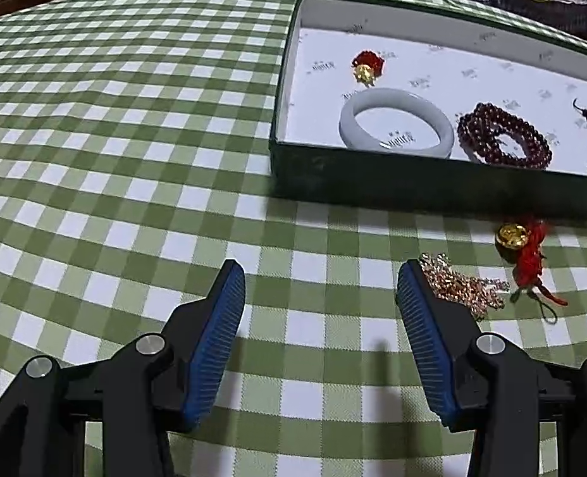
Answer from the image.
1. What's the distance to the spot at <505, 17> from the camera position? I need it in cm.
about 45.1 cm
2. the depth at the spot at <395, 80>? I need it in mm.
about 262 mm
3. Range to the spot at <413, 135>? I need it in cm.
about 22.3 cm
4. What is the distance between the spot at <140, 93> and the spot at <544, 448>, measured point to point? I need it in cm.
about 29.8 cm
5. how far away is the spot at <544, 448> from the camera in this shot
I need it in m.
about 0.117 m
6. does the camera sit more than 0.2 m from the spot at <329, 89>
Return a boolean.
true
